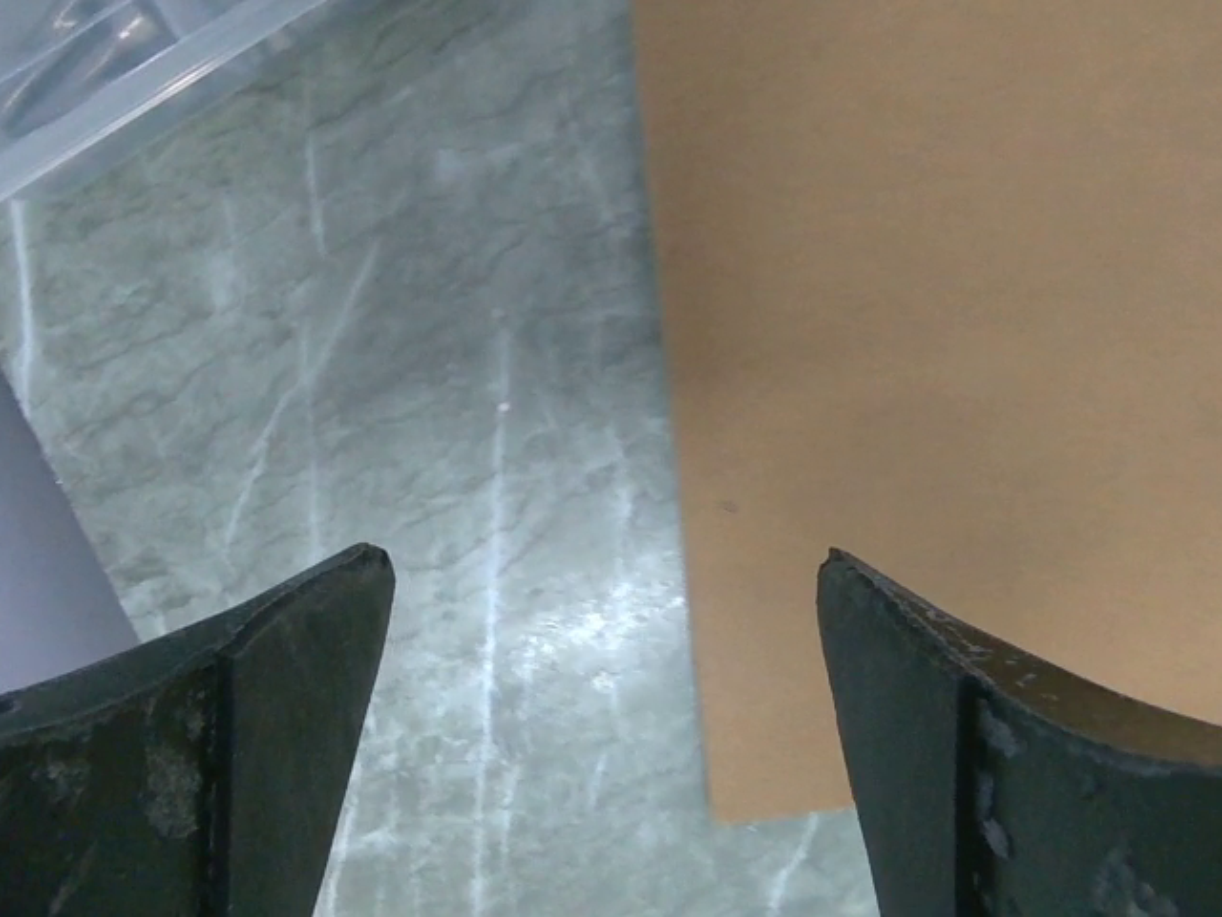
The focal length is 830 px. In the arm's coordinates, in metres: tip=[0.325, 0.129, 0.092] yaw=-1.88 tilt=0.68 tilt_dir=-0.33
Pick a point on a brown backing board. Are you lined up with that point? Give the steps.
Brown backing board: at (1049, 228)
Going straight down, the gripper lands at: (607, 464)
Offset right in the picture ≈ 0.118 m
Offset up in the picture ≈ 0.066 m
Picture right, in the arm's axes = (cos(yaw), sin(yaw)) = (cos(-1.88), sin(-1.88)) = (-0.304, -0.953)
Picture up, in the arm's axes = (-sin(yaw), cos(yaw)) = (0.953, -0.304)
Move = offset right * picture right + offset up * picture up = 0.118 * (-0.304, -0.953) + 0.066 * (0.953, -0.304) = (0.027, -0.133) m
New position = tip + move = (0.325, 0.129) + (0.027, -0.133) = (0.352, -0.004) m
Distance to move = sqrt(0.027^2 + (-0.133)^2) = 0.136 m
Lined up (within 0.02 m)? 0.136 >= 0.02, so no
